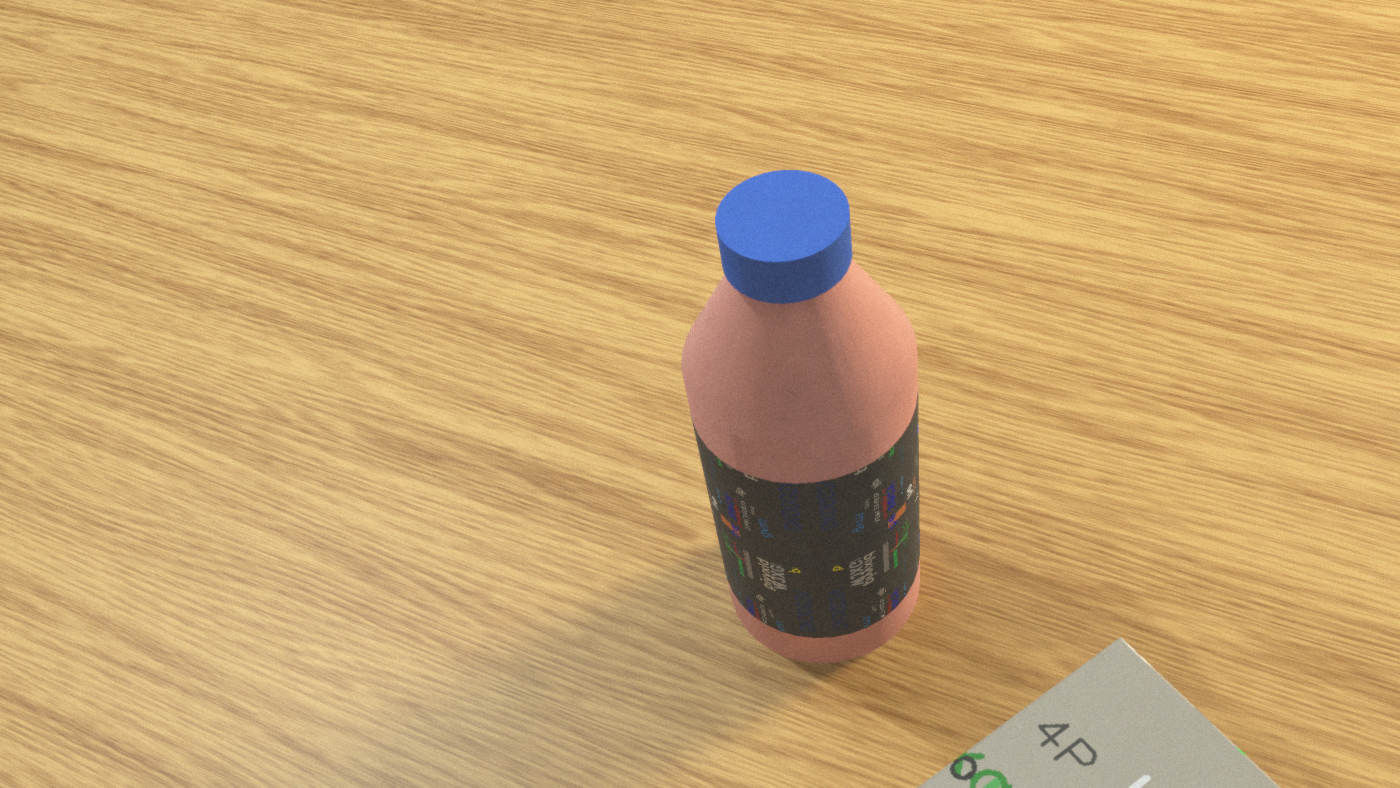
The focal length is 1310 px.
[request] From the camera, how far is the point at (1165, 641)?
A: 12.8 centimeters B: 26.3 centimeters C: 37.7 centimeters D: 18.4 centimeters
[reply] C: 37.7 centimeters
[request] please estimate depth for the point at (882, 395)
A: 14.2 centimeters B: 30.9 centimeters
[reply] B: 30.9 centimeters
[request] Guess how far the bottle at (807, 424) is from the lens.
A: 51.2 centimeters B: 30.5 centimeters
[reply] B: 30.5 centimeters
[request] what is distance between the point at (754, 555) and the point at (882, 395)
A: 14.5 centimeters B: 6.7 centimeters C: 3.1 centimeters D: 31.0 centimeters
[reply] B: 6.7 centimeters
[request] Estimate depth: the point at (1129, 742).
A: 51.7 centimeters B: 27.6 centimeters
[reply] B: 27.6 centimeters
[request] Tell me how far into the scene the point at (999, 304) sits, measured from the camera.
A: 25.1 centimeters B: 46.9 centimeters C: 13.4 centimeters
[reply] B: 46.9 centimeters
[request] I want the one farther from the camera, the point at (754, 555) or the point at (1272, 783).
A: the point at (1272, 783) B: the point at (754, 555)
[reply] B: the point at (754, 555)
